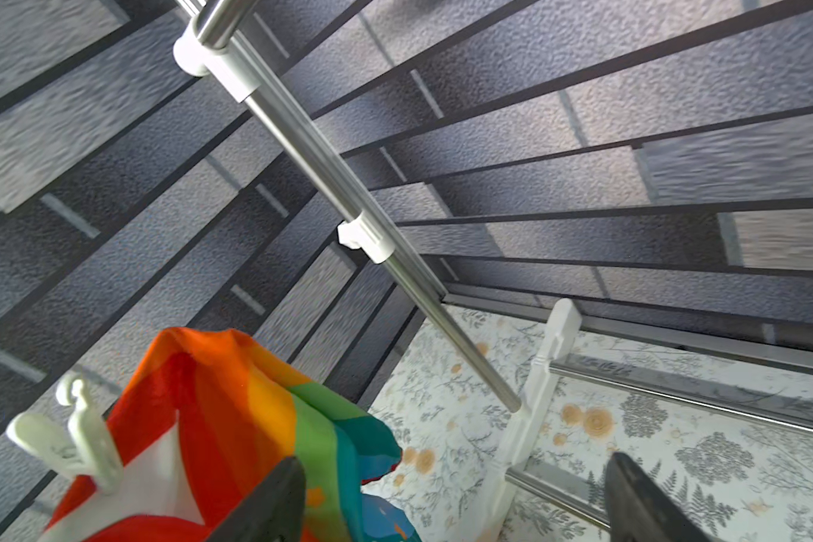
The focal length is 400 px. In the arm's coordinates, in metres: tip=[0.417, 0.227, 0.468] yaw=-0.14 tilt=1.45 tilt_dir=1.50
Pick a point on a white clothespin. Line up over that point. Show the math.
White clothespin: at (75, 452)
Spot straight below the gripper: below the image
Gap right in the image ≈ -0.210 m
Gap up in the image ≈ 0.060 m
Image right, in the arm's axes = (cos(yaw), sin(yaw)) = (cos(-0.14), sin(-0.14)) = (0.990, -0.140)
Image up, in the arm's axes = (-sin(yaw), cos(yaw)) = (0.140, 0.990)
Move = gap right · image right + gap up · image up = -0.210 · (0.990, -0.140) + 0.060 · (0.140, 0.990) = (-0.200, 0.089) m
New position = tip + move = (0.417, 0.227) + (-0.200, 0.089) = (0.217, 0.316) m
Length of the move = √((-0.200)² + 0.089²) = 0.219 m
Already lined up (within 0.02 m)? 0.219 ≥ 0.02, so no
